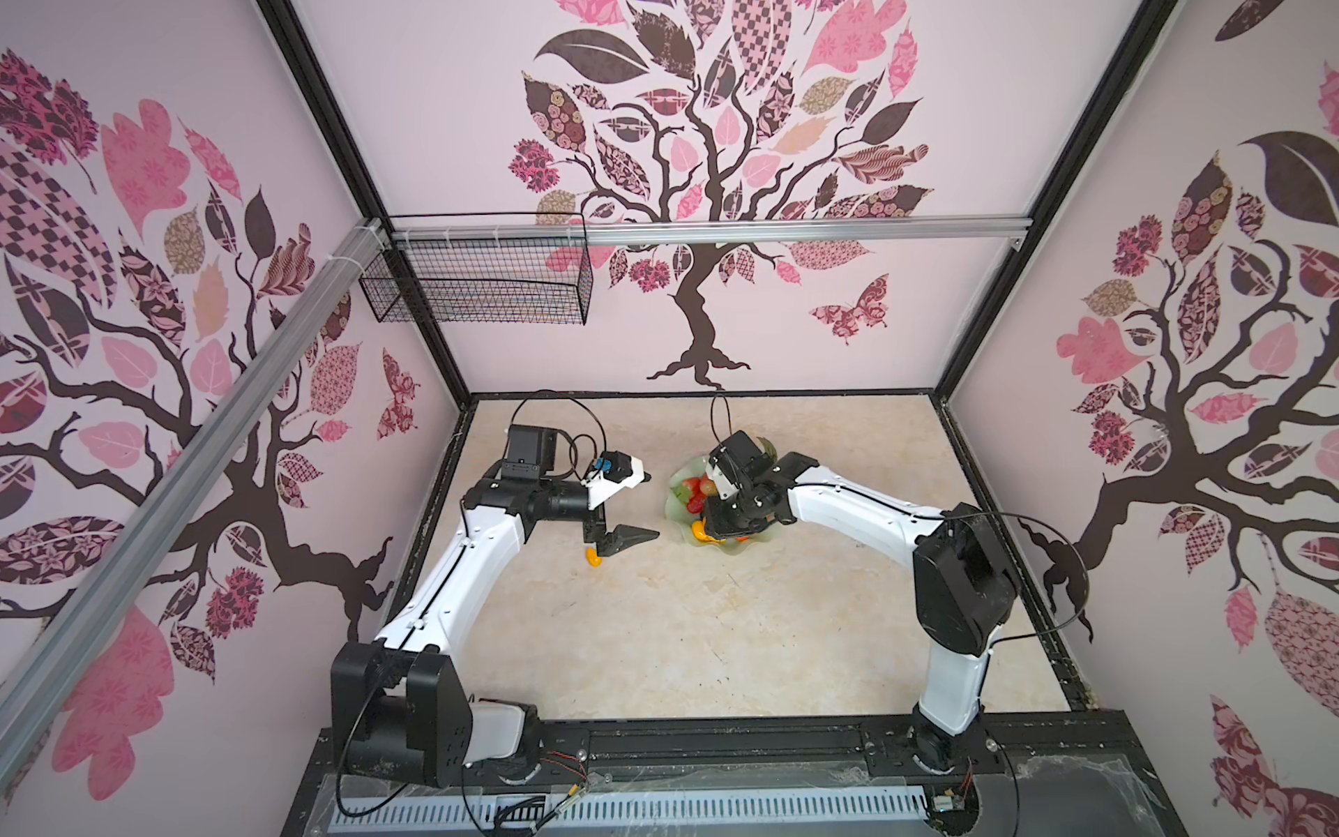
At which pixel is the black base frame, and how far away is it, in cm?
(1056, 772), 74.3 cm
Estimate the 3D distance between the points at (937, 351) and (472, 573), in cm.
114.2
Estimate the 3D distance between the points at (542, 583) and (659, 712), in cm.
30.9
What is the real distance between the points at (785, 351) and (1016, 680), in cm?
77.0
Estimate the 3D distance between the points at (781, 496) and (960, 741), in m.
0.38
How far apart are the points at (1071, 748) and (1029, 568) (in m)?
0.33
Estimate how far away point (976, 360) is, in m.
1.16
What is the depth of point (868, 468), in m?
1.11
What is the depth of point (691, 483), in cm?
99.3
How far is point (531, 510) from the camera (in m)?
0.59
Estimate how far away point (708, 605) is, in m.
0.90
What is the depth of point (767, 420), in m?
1.19
